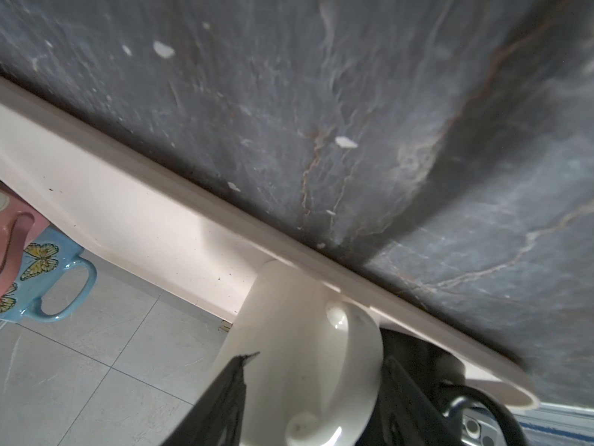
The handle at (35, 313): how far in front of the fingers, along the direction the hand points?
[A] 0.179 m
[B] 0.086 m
[A]
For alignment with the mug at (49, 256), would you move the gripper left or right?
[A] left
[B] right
[A]
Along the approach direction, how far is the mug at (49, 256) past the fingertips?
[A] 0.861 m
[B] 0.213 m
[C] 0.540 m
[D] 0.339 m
[B]
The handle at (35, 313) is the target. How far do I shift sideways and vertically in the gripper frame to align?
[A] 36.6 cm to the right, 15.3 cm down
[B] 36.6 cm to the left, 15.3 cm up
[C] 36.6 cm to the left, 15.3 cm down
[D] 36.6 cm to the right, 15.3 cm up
[C]
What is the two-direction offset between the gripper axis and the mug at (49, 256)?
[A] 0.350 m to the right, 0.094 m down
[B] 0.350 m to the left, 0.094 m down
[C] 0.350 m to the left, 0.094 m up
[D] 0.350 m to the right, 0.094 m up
[B]
